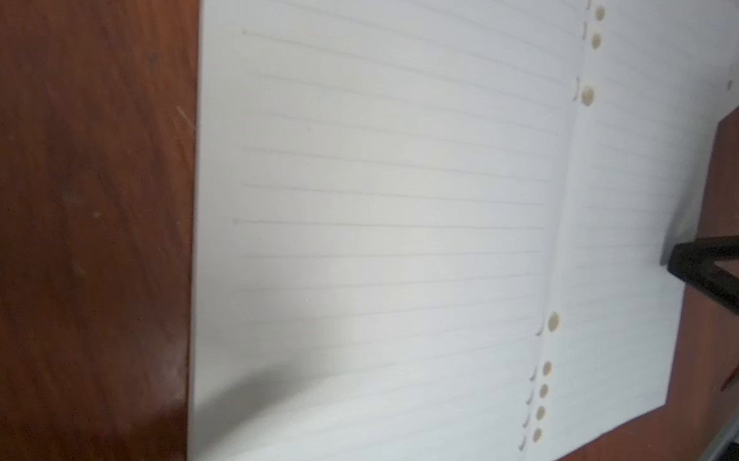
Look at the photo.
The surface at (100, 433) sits 0.085 meters from the camera.
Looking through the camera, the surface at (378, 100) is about 0.121 meters away.
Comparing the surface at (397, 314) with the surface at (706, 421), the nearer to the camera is the surface at (397, 314).
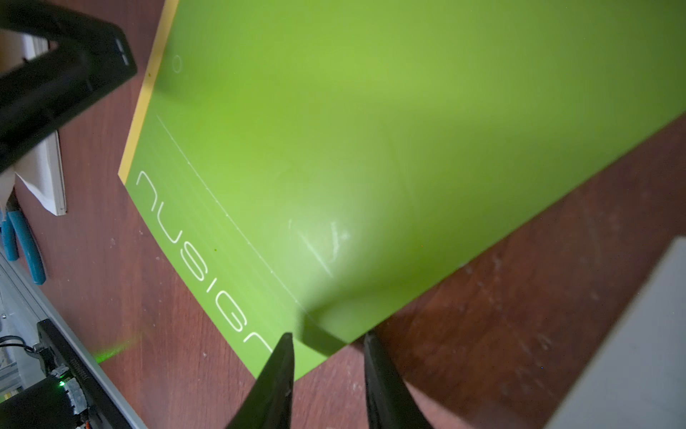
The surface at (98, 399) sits 0.245 meters from the camera.
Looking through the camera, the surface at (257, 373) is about 0.129 meters away.
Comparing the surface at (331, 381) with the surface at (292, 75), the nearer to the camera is the surface at (292, 75).
